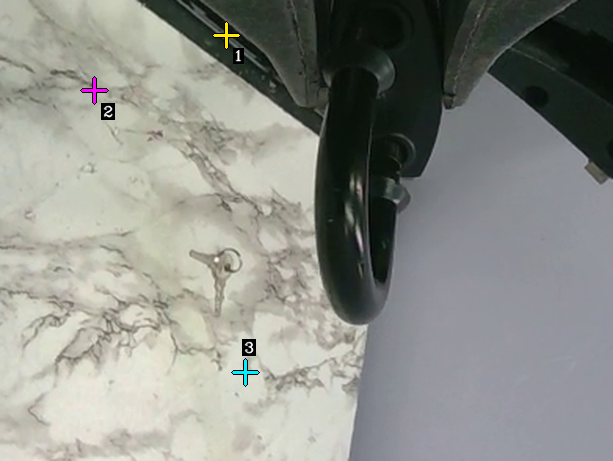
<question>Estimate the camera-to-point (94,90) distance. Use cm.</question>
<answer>36.7</answer>
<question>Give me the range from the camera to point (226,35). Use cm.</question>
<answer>46.7</answer>
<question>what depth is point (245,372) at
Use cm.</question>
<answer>51.0</answer>
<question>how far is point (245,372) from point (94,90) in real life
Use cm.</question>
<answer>25.5</answer>
